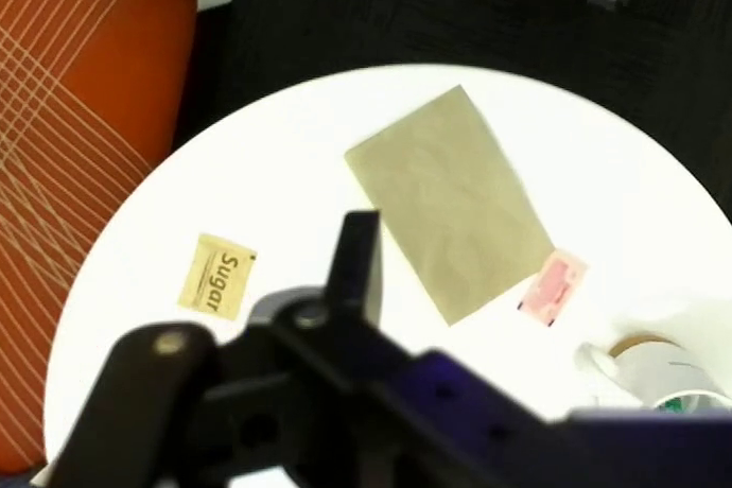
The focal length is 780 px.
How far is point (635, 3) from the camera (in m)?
1.36
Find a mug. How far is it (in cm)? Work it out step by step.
Position in the image: (645, 375)
Opposite edges: (576, 364), (711, 378)
Apparent size = √((711 - 576)² + (378 - 364)²) = 136 px
Actual size ≈ 9.6 cm
Distance = focal length × actual size / apparent size = 780 × 9.6 / 136 = 55.1 cm
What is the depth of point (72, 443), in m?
0.09
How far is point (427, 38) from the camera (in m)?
1.34
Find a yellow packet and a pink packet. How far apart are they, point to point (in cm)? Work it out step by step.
Yellow packet: at (221, 265), depth ≈ 60.5 cm
Pink packet: at (551, 290), depth ≈ 63.3 cm
Difference across the image ≈ 26.1 cm
Depth difference = 63.3 - 60.5 = 2.8 cm
Straight-line distance = √(difference across the image² + depth difference²) = √(26.1² + 2.8²) = 26.2 cm
